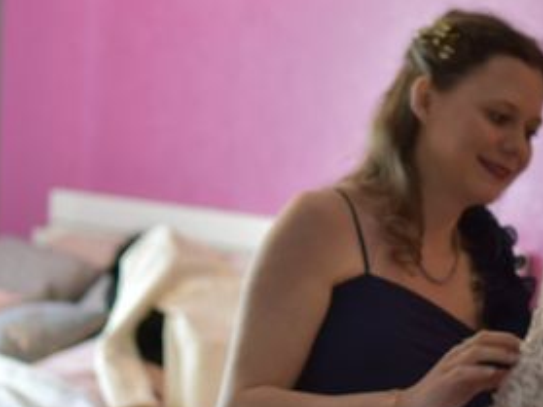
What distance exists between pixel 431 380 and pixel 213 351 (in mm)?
1968

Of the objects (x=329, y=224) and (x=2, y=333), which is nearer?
(x=329, y=224)

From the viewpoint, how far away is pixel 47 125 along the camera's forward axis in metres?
5.72

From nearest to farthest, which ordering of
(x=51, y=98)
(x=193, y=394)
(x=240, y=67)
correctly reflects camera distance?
(x=193, y=394), (x=240, y=67), (x=51, y=98)

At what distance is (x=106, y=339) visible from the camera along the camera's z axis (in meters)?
4.00

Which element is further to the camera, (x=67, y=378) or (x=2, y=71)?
(x=2, y=71)

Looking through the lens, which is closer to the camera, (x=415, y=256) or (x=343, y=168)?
(x=415, y=256)

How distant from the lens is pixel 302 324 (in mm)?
2086

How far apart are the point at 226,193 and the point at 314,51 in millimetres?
543

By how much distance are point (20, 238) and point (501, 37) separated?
3.51 m

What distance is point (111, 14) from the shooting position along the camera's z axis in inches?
209

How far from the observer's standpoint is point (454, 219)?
2244 mm

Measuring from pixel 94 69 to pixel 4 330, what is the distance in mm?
1272

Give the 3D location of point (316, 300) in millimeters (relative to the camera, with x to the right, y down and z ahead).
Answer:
(52, 113, 2098)

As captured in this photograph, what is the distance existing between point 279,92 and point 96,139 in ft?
3.41

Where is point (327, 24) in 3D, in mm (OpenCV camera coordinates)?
(135, -428, 4347)

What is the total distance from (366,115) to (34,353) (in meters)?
0.97

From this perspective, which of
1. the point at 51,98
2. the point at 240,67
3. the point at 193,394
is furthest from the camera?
the point at 51,98

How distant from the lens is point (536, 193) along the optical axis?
3.67 metres

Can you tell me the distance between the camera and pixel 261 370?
2073 mm

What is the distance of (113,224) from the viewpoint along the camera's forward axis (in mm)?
5217

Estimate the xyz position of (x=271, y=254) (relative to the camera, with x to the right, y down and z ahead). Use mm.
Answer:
(0, 59, 2109)

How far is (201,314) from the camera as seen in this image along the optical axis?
3887mm
